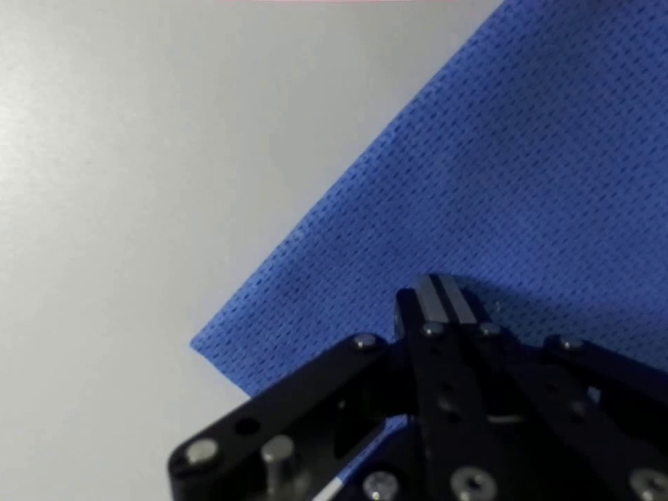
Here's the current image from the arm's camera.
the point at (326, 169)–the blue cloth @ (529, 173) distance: 7cm.
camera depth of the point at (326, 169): 18cm.
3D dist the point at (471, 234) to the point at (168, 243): 11cm.
